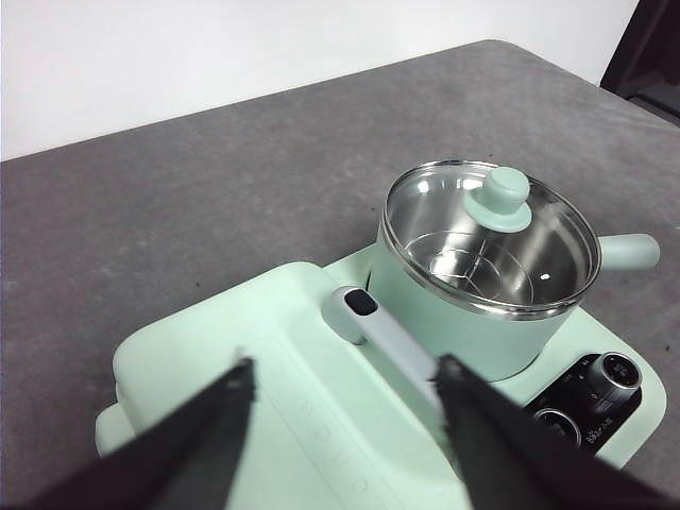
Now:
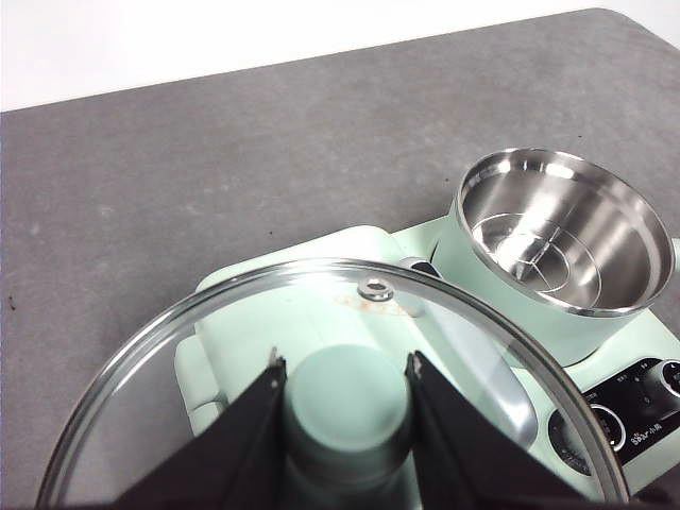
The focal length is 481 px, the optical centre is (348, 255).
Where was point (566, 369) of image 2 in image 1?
[514, 377]
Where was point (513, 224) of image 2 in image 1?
[441, 242]
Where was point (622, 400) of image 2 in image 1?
[570, 400]
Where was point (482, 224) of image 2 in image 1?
[412, 246]
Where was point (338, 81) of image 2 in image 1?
[253, 126]
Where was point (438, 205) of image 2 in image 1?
[367, 234]
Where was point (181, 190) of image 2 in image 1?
[94, 253]
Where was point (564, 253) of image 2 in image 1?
[494, 263]
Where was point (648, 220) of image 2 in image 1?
[565, 220]
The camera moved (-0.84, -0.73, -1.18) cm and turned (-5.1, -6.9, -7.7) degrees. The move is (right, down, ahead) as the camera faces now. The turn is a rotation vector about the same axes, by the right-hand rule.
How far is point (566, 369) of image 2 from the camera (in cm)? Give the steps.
In image 1: (514, 377)
Lens distortion: small
With the camera's turn undone = (514, 377) rotated by (5.1, 6.9, 7.7) degrees = (562, 363)
Shift in y = 363 - 369 = -6 px, too small to triangulate
Depth by eye ≈ 37.1 cm
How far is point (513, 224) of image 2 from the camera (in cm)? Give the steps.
In image 1: (441, 242)
Lens distortion: small
With the camera's turn undone = (441, 242) rotated by (5.1, 6.9, 7.7) degrees = (507, 215)
Shift in y = 215 - 224 = -9 px, too small to triangulate
Depth by eye ≈ 41.4 cm
